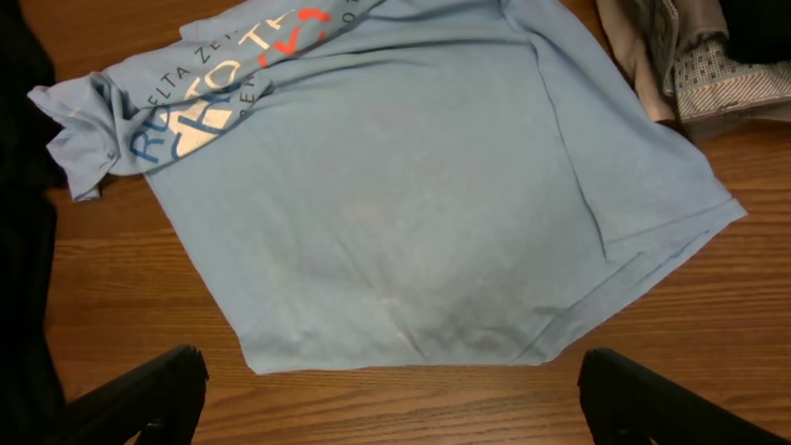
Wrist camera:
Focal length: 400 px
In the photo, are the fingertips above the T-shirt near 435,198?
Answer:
no
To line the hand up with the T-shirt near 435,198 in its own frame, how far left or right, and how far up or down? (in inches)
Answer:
right: 1.5; down: 2.5
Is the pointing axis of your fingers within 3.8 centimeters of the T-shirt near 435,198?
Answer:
no
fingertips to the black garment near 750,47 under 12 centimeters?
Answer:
no
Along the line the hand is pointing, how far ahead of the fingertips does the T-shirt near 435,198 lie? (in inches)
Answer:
10.7
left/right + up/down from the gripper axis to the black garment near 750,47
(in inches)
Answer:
right: 8.2; up: 2.6
